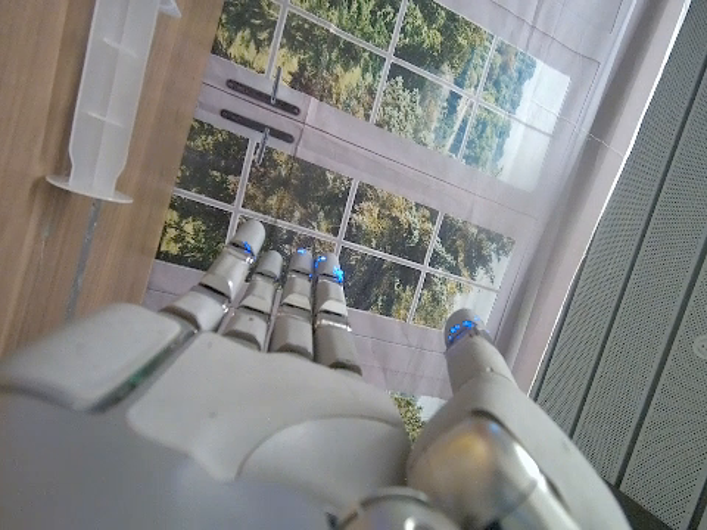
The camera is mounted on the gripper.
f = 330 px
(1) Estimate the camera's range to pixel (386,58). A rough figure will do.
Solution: 62 cm
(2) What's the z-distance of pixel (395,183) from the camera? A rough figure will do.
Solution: 66 cm
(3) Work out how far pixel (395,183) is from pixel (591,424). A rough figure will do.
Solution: 125 cm
